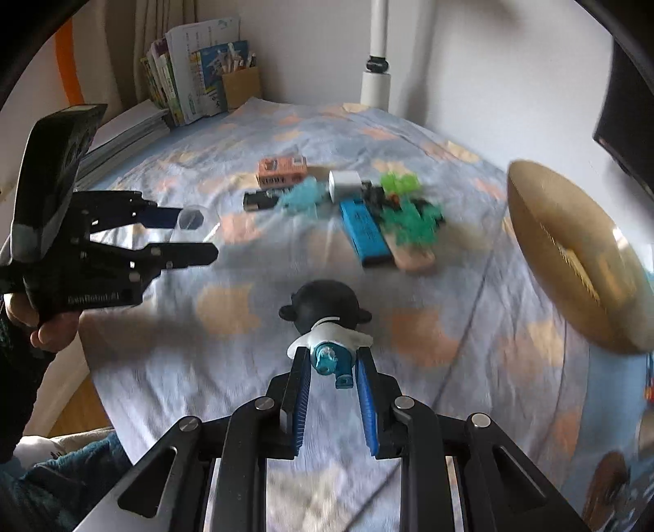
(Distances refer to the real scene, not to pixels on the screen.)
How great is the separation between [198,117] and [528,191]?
73.3 cm

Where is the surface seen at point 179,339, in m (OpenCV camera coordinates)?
(-0.109, 0.036, 0.158)

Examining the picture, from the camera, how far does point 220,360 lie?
0.15 metres

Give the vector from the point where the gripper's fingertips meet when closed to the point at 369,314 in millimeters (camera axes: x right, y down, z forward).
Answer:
(24, -21, 30)

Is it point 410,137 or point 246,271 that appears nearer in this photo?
point 246,271

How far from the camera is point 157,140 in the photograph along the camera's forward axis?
43.7 centimetres

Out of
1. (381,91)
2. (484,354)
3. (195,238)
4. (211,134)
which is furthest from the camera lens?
(211,134)

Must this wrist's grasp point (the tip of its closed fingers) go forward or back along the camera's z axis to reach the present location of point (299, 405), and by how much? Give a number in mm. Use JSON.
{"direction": "back", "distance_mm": 52}

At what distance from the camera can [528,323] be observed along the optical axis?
165 mm

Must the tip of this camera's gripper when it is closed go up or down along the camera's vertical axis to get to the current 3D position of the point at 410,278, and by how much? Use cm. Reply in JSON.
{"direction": "up", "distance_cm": 4.5}

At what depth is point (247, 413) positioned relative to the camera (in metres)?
0.07

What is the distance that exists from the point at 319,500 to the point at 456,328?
14.5cm

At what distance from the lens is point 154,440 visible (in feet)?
0.37

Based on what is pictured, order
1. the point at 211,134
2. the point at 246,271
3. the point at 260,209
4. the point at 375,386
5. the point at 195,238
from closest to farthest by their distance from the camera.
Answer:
the point at 375,386, the point at 195,238, the point at 246,271, the point at 260,209, the point at 211,134

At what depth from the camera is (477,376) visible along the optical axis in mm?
143

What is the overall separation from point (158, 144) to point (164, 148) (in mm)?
69

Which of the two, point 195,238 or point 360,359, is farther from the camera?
point 195,238

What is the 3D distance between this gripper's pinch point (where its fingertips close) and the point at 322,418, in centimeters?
3.8

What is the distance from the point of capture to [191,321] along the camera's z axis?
0.17 metres

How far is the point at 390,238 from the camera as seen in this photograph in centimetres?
19.8

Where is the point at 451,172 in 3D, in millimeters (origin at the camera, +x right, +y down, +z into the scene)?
(171, -163, 296)

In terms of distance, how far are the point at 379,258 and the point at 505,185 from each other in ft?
0.92

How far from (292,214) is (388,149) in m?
0.19

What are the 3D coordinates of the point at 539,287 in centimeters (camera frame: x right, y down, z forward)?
(20.9, -0.2, 18.6)

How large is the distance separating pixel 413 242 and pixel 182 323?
187 millimetres

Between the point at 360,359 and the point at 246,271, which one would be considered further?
the point at 246,271

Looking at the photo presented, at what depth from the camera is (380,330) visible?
0.17 metres
